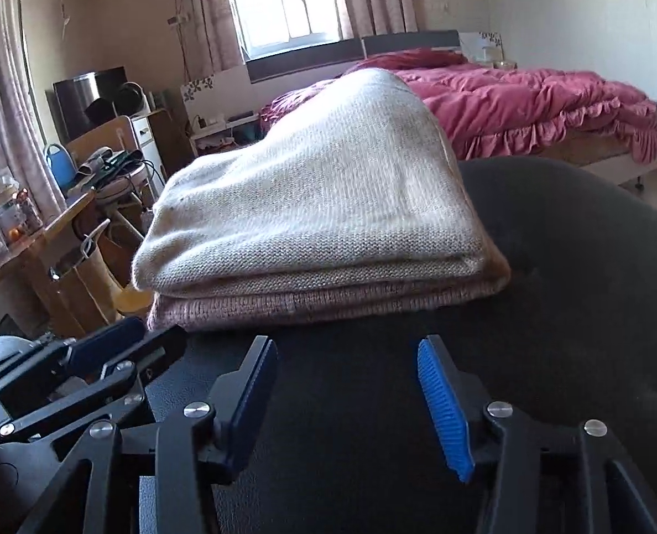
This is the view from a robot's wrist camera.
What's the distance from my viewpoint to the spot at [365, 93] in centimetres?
26.1

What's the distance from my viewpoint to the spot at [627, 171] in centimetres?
102.4

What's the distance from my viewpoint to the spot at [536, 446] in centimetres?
6.0

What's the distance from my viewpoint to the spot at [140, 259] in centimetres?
21.1

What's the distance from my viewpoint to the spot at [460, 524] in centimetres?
10.3

